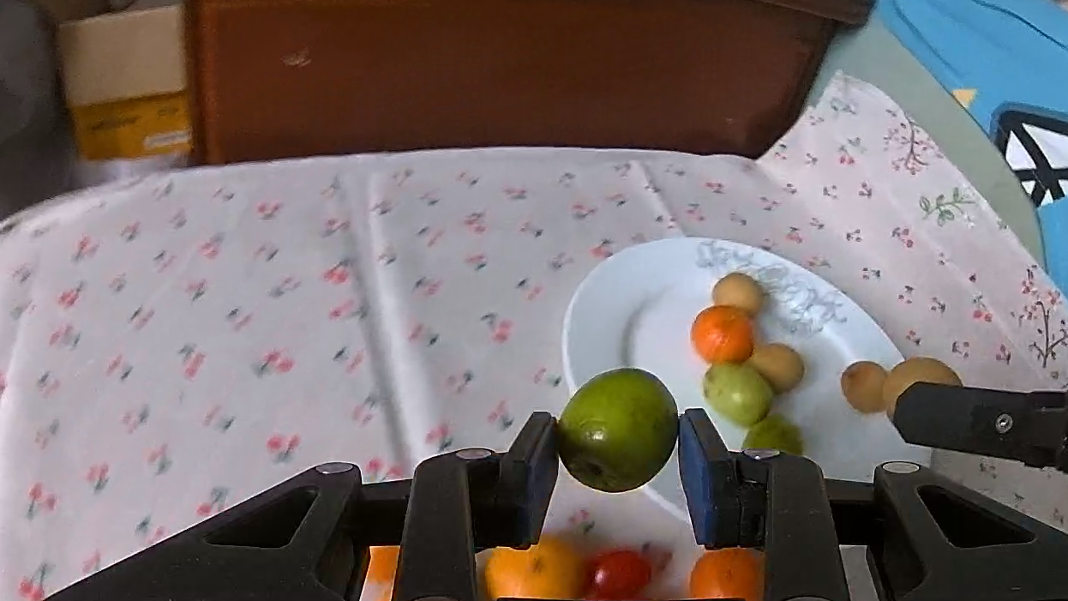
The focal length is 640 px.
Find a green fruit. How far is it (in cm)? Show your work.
Location: (620, 428)
Edges: (573, 476), (663, 385)
Span in the image = √((663 - 573)² + (476 - 385)²) = 128 px
Actual span ≈ 3.0 cm
Distance from the camera = focal length · actual span / span in the image = 640 · 3.0 / 128 = 15.0 cm
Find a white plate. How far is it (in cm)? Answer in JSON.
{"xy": [629, 315], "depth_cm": 32.7}
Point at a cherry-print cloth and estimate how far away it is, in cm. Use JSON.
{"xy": [162, 346], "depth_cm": 23.7}
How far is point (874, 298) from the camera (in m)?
0.414
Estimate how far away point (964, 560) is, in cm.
6.5
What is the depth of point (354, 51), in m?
0.332
